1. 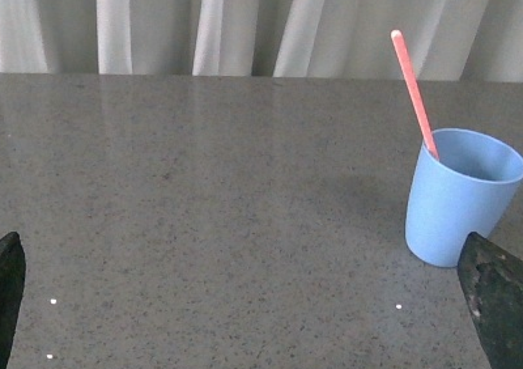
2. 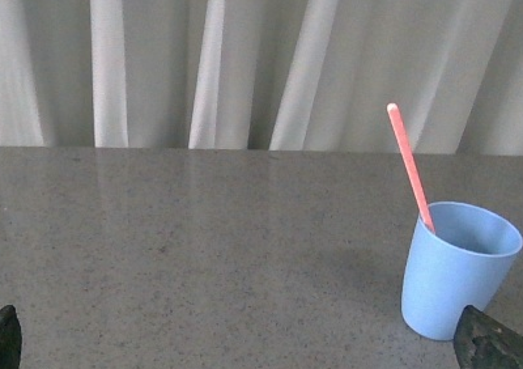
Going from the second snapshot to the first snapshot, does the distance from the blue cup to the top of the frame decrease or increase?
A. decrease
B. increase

A.

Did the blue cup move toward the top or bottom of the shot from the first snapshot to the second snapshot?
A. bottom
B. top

A.

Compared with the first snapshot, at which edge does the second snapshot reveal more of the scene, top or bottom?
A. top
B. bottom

A.

